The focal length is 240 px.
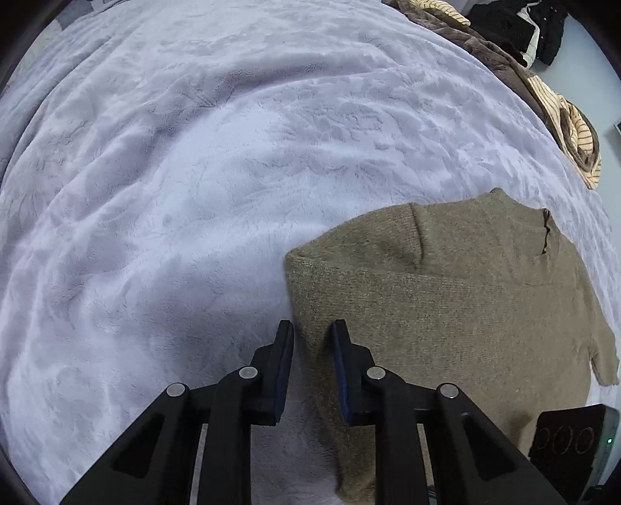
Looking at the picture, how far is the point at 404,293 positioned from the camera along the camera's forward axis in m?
0.126

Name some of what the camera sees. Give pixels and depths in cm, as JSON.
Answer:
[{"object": "lavender blanket", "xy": [194, 186], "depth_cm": 13.9}, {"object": "olive-brown knit sweater", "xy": [458, 306], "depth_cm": 13.1}]

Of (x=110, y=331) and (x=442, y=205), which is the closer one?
(x=110, y=331)

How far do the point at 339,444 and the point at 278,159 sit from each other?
0.180 m

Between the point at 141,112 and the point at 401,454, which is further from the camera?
the point at 141,112

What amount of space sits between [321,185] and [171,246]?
10.0 centimetres

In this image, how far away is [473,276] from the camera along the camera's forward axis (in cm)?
13.7

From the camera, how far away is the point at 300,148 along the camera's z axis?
151 mm

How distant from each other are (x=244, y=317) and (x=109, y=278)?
93mm

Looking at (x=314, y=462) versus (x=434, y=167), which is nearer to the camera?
(x=314, y=462)

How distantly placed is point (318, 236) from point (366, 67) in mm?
191

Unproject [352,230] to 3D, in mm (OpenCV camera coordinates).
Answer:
(22, -18, 128)

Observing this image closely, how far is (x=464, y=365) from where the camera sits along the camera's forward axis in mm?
124

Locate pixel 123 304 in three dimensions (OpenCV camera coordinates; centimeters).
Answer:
(-11.0, 2.4, 10.7)

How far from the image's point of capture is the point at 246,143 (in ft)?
0.494

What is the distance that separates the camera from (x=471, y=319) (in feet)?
0.433

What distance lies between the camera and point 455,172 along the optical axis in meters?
0.168

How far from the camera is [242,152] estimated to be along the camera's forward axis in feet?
0.486
